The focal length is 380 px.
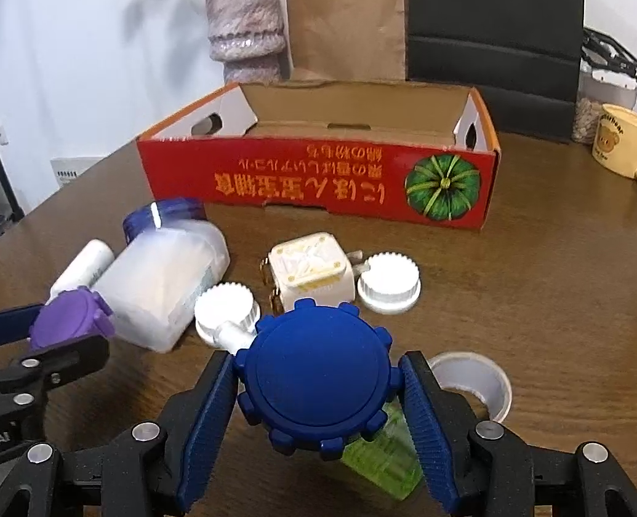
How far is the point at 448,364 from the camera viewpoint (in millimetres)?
167

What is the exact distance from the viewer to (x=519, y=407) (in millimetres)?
167

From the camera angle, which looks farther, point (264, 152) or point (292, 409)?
point (264, 152)

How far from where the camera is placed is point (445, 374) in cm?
17.0

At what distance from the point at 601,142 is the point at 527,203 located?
0.717ft

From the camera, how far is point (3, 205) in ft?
4.350

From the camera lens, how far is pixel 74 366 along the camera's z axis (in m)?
0.135

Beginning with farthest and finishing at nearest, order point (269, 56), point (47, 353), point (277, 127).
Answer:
point (269, 56), point (277, 127), point (47, 353)

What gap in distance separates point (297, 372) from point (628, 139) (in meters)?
0.504

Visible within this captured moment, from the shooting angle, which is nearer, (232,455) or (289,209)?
(232,455)

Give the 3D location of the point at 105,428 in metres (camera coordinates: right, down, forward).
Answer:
(-0.118, 0.094, 0.171)

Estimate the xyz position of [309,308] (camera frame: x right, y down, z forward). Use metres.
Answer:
(-0.003, 0.016, 0.122)

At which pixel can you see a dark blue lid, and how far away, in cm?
(320, 387), 10.6 cm

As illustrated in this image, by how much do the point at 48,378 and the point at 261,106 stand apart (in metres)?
0.471

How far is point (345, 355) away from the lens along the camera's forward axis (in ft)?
0.371

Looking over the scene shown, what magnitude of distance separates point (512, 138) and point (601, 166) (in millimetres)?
136

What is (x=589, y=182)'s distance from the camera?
35.7cm

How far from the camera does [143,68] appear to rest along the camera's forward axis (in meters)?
0.738
